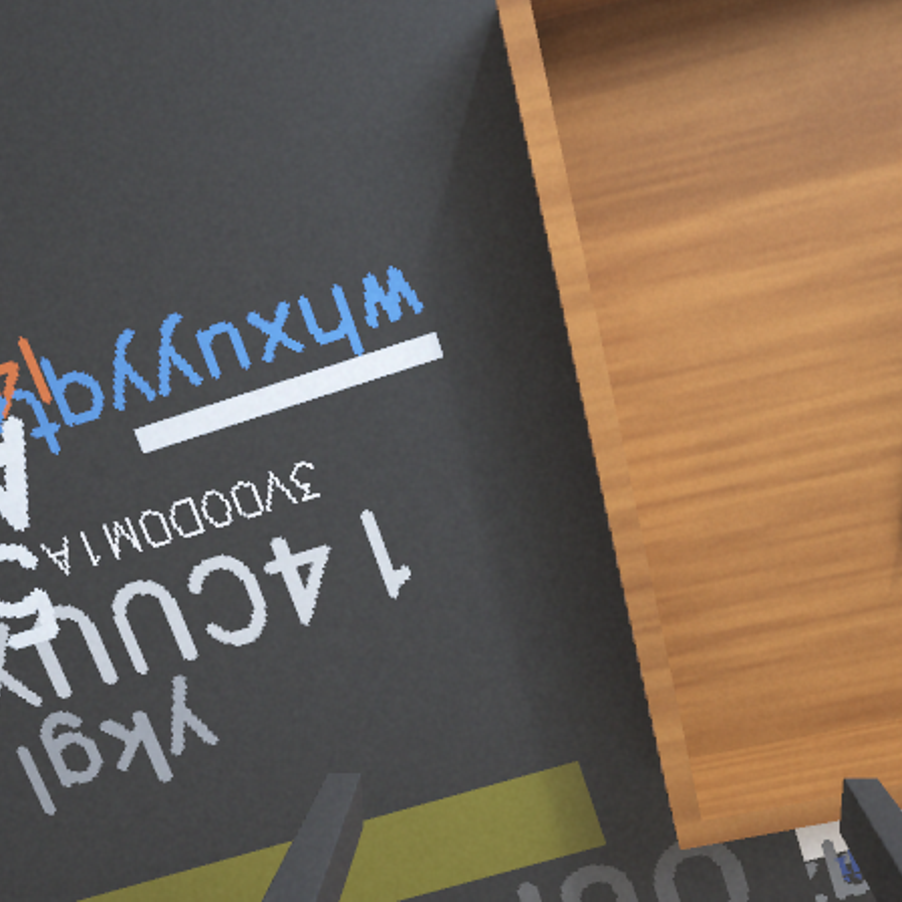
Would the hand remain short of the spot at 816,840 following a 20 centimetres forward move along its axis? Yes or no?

no

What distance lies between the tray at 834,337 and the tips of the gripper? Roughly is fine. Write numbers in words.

eleven centimetres

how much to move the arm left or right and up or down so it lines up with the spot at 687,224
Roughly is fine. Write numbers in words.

right: two centimetres, up: ten centimetres

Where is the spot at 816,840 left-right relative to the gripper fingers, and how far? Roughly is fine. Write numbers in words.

right: six centimetres

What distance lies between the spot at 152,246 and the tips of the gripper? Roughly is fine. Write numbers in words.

fifteen centimetres

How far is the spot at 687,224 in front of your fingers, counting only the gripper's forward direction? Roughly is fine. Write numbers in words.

seven centimetres

